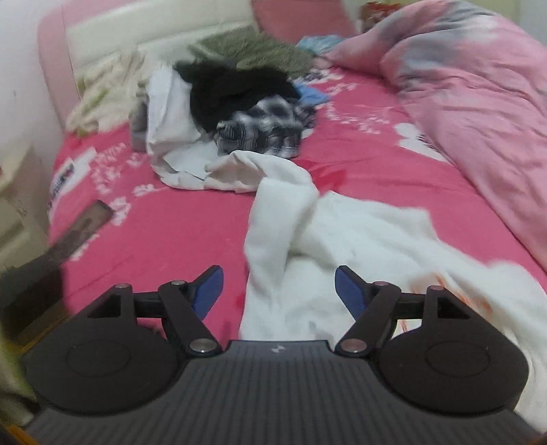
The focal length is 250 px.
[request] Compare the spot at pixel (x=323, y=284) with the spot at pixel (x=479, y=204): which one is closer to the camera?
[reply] The spot at pixel (x=323, y=284)
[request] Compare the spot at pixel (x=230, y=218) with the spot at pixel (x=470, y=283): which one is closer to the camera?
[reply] The spot at pixel (x=470, y=283)
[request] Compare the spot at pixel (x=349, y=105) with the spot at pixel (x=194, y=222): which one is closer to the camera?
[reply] The spot at pixel (x=194, y=222)
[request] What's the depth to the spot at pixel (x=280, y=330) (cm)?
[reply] 21.1 cm
